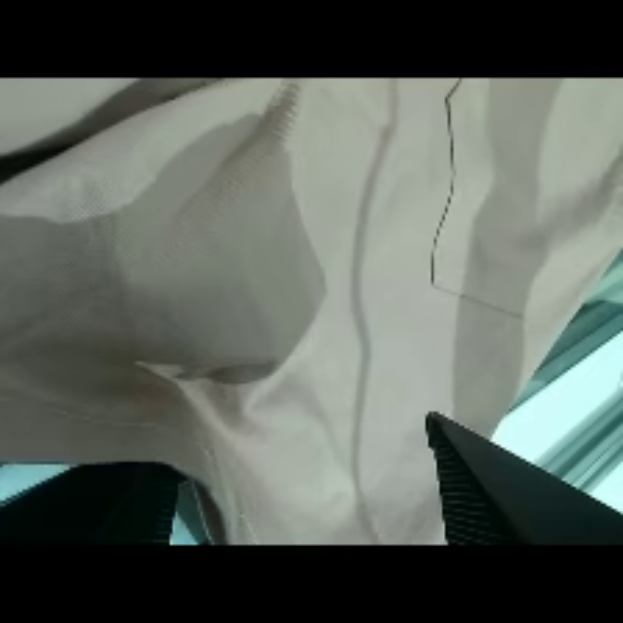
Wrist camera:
<question>Report the depth value at pixel column 571, row 298.</question>
<answer>about 319mm</answer>
<question>I want to know how far pixel column 529, row 162 is from the camera.</question>
<answer>about 269mm</answer>
<question>How far does pixel column 51, row 109 sit from pixel column 529, row 162?</question>
<answer>about 194mm</answer>
<question>How far off is pixel column 613, row 460 from whoever took this picture?</question>
<answer>about 410mm</answer>
<question>What's the length of the vector from pixel column 613, row 460 to pixel column 557, row 360?</question>
<answer>about 120mm</answer>
<question>Pixel column 198, row 95 — depth?</question>
<answer>about 167mm</answer>
<question>Distance of pixel column 198, row 95 relative to pixel column 571, row 298?</question>
<answer>about 223mm</answer>
<question>What depth does the camera see pixel column 557, row 360 at?</question>
<answer>about 333mm</answer>
